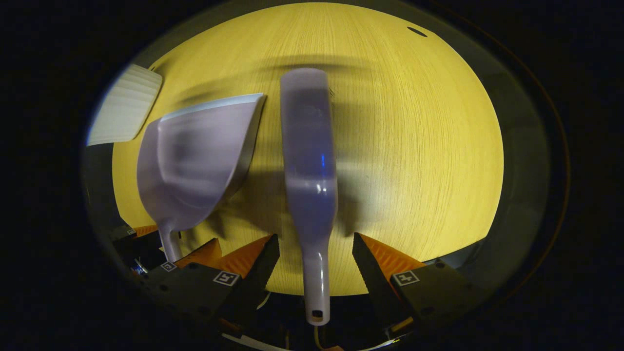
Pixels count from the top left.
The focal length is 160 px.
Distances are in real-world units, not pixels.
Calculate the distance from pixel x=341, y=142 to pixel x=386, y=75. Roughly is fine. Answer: 133mm.
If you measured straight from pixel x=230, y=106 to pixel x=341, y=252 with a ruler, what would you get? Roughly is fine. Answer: 251mm.
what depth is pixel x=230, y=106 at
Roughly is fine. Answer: 158mm.
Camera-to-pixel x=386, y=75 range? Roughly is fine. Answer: 149mm.
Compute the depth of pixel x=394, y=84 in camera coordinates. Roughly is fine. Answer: 150mm.
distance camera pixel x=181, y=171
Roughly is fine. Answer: 163mm.
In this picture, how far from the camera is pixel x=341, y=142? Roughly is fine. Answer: 160mm.
